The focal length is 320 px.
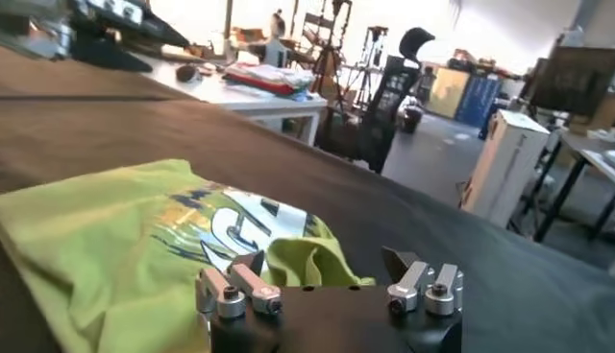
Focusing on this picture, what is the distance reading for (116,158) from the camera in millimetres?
426

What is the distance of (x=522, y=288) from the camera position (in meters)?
0.341

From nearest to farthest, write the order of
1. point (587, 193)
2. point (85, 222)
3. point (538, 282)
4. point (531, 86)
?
point (85, 222)
point (538, 282)
point (531, 86)
point (587, 193)

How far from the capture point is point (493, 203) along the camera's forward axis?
40.36 inches

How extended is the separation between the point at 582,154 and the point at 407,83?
0.944 m

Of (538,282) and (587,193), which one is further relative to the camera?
(587,193)

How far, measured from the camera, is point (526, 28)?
615.8 centimetres

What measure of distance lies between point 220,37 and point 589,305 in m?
4.366

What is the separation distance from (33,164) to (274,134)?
15.59 inches

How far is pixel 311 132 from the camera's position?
1.291m

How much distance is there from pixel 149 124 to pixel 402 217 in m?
0.467

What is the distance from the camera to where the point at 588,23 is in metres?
5.764

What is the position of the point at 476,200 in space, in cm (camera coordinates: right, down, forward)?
(56.0, 6.1, 106.0)

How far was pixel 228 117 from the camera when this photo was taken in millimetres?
712

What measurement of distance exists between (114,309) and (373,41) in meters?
3.737

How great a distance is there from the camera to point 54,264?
0.729 ft

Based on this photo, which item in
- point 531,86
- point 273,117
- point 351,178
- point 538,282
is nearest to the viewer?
point 538,282

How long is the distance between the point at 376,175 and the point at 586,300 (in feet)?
1.058

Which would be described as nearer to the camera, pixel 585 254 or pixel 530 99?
pixel 530 99

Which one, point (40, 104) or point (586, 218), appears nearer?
point (40, 104)

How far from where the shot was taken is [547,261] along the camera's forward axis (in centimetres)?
40.3

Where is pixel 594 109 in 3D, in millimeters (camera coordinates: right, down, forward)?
(1401, -355, 1544)

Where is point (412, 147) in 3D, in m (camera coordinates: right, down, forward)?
(1.357, -0.456, 4.166)
